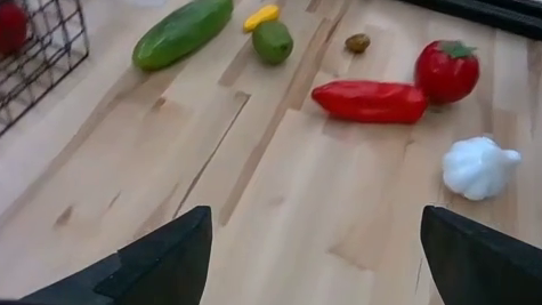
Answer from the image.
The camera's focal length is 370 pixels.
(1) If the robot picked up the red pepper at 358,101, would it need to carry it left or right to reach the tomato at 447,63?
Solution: right
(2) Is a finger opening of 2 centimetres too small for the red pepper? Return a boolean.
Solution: true
